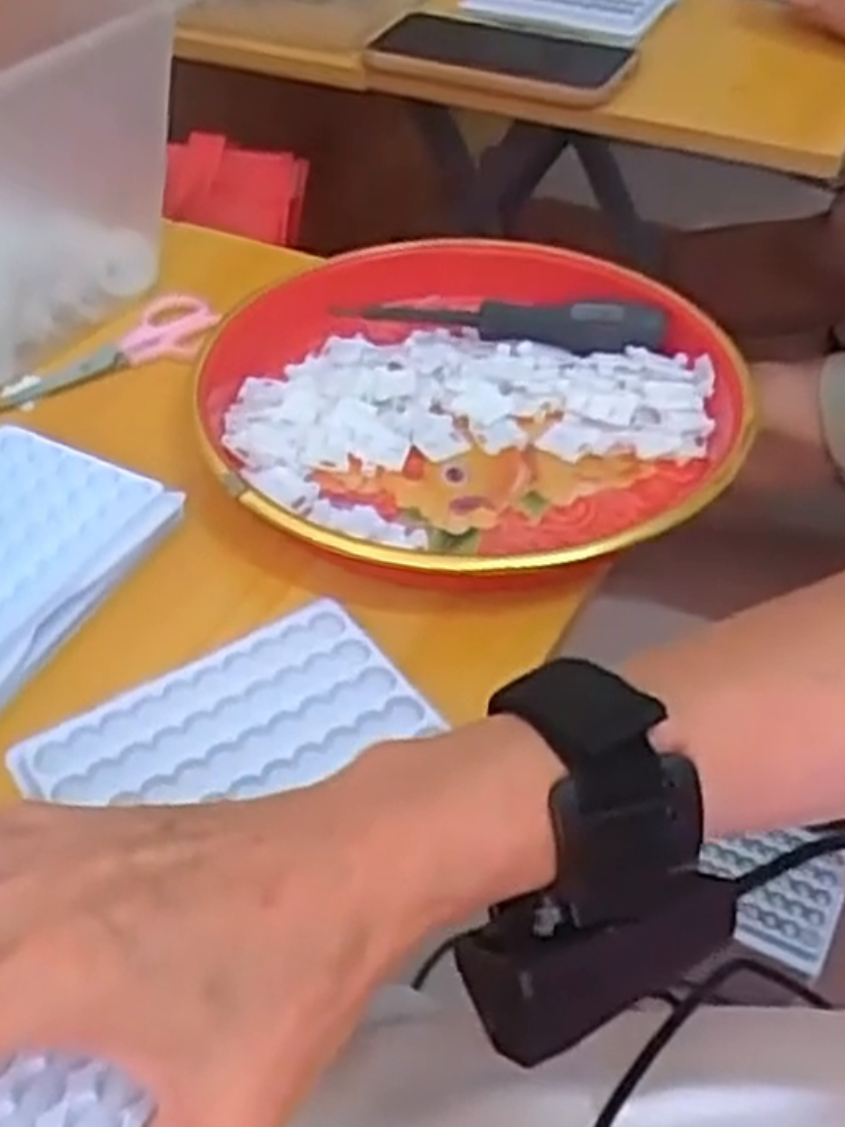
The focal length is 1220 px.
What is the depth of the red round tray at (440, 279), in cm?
50.1
